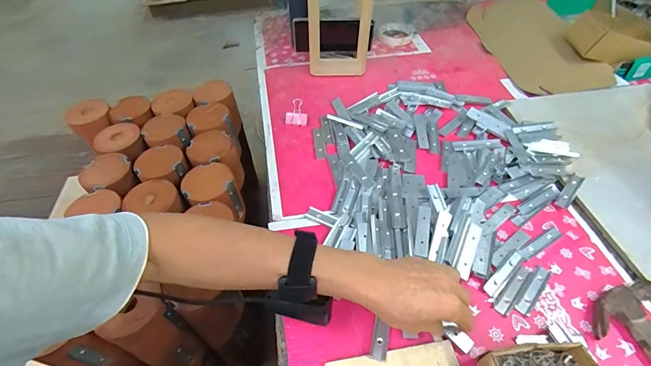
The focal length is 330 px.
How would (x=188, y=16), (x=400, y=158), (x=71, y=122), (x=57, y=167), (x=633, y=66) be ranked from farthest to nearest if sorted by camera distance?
(x=188, y=16) → (x=57, y=167) → (x=633, y=66) → (x=71, y=122) → (x=400, y=158)

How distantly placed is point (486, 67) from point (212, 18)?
230.8cm

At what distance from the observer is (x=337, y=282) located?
0.31 m

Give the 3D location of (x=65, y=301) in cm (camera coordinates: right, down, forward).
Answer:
(-18.5, 8.5, 23.8)

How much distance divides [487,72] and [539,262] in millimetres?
466

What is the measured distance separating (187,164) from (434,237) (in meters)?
0.40

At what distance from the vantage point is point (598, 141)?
0.60 meters

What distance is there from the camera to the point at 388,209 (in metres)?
0.49

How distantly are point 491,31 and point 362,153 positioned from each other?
0.61 meters

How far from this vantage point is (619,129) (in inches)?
24.10

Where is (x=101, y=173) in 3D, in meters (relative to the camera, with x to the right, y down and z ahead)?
(-0.363, -0.015, 0.539)

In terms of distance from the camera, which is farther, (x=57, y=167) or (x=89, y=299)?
(x=57, y=167)

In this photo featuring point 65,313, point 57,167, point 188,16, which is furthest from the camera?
point 188,16

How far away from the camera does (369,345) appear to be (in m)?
0.38

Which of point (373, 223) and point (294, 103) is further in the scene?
point (294, 103)

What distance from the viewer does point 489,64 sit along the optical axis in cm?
76.3

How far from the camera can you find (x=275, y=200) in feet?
1.71

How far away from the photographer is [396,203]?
0.49 m

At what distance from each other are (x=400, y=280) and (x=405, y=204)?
196 mm

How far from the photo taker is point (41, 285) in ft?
0.73

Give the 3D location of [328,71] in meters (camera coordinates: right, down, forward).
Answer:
(0.007, -0.242, 0.725)

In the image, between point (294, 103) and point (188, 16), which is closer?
point (294, 103)

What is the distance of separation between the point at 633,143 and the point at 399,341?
56.7 centimetres
